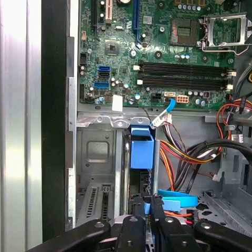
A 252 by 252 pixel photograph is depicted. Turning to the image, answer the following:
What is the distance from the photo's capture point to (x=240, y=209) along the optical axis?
30.8cm

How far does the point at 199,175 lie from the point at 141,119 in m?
0.23

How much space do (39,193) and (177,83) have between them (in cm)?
29.2

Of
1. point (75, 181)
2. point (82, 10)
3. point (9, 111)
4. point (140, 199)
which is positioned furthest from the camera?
point (9, 111)

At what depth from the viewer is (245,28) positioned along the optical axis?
308 mm

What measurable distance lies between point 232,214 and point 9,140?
36.2 cm

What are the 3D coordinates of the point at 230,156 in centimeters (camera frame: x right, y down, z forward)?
(15.7, 4.6, 30.6)

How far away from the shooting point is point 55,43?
164mm

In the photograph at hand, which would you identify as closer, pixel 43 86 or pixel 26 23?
pixel 43 86

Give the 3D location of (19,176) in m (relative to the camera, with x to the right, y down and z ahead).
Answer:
(-0.177, 0.084, 0.347)

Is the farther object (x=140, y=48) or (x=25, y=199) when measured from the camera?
(x=25, y=199)

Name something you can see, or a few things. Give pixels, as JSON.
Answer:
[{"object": "light-blue flat cable", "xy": [178, 198]}]

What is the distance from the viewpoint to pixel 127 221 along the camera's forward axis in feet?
0.36

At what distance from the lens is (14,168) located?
0.34 meters

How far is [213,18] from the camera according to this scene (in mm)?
320

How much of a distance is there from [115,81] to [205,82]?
14.4 cm

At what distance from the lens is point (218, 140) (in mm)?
292

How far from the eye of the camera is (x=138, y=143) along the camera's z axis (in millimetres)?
193
